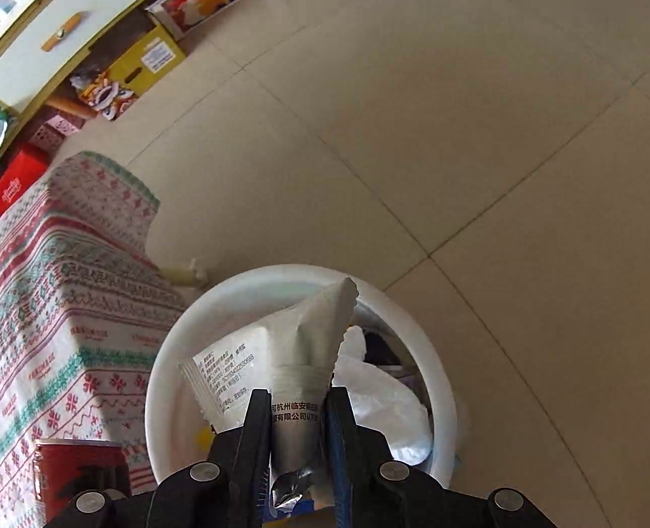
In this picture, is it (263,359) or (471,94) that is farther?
(471,94)

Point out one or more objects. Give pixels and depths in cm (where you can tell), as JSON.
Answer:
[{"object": "can", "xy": [76, 469]}, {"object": "white bin", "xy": [162, 393], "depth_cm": 22.1}]

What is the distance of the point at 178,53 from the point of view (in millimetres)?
833

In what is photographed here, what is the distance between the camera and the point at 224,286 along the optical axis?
0.721 feet

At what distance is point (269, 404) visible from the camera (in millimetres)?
90

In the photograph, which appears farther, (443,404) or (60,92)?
(60,92)

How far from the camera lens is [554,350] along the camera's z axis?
42.5cm

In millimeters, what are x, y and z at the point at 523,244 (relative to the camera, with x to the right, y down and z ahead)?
(282, -33, 481)

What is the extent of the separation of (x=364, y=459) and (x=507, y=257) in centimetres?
48.4

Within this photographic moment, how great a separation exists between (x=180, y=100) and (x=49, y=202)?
0.574m

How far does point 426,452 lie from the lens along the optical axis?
6.37 inches

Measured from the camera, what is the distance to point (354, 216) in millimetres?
564

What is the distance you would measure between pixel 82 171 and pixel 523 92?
70.3cm

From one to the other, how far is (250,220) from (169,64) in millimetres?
590

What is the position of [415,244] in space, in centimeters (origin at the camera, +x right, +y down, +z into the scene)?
(12.9, -2.9, 52.4)

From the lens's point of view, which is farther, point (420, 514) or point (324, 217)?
point (324, 217)

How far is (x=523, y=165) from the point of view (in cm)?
51.5

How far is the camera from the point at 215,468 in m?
0.062
